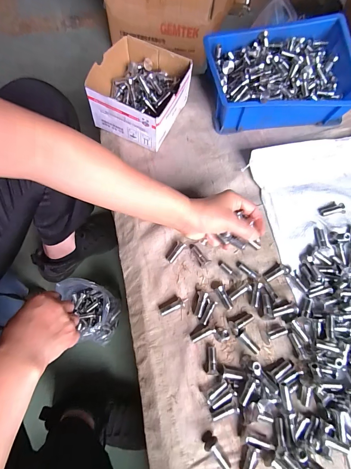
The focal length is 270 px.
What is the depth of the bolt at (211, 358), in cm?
36.7
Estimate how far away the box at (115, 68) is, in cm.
48.0
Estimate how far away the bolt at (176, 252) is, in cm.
41.9
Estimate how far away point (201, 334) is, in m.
0.372
